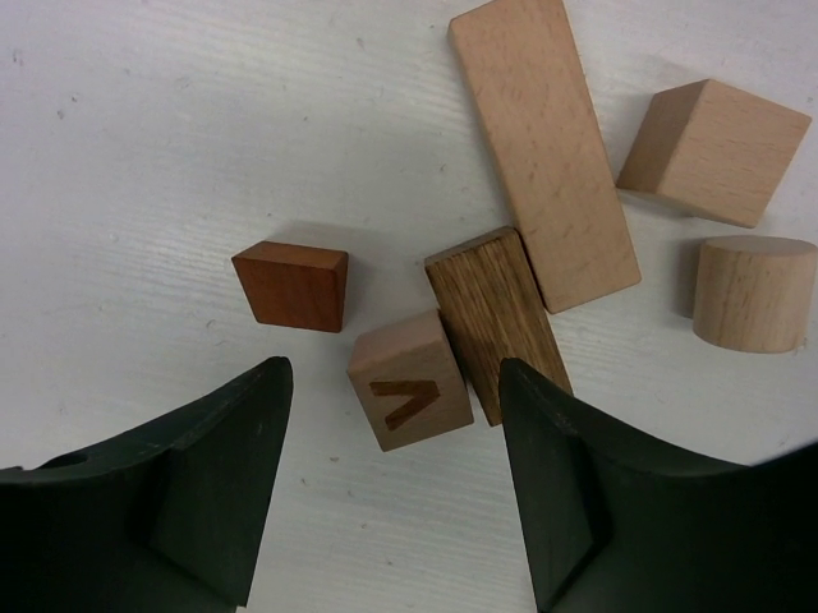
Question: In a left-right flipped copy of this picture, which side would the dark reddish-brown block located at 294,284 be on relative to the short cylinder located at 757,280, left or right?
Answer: Right.

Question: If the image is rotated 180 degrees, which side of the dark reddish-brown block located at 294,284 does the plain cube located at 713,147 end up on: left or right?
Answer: Left.

